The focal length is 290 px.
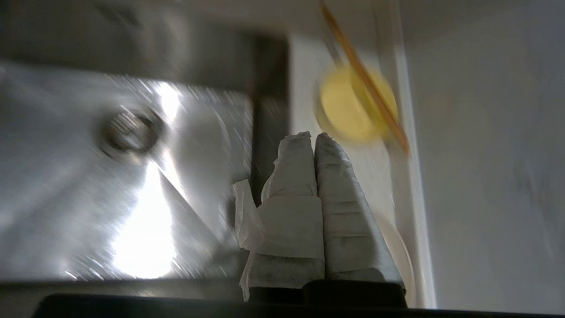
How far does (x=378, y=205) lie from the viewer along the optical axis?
15.96 inches

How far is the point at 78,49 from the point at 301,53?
14.98 inches

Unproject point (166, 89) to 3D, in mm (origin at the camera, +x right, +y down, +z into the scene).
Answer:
(-245, -146, 598)

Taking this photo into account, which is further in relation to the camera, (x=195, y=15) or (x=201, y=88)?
(x=201, y=88)

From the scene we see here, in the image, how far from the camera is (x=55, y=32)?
1.468ft

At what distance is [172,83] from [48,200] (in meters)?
0.306

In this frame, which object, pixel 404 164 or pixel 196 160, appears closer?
pixel 404 164

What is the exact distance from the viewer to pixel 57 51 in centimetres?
48.7

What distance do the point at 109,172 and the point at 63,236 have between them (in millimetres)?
127

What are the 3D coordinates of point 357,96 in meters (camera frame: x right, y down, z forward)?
(0.116, -0.098, 0.441)

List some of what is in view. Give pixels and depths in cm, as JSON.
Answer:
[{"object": "bowl", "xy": [349, 106], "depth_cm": 43.7}]

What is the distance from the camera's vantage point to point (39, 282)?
1.467 ft

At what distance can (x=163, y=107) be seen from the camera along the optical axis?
588 millimetres

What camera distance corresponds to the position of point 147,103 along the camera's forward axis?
0.580 metres

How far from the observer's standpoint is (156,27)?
0.437m

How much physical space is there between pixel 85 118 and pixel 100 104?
3.8 cm

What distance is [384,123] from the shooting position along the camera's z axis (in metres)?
0.425
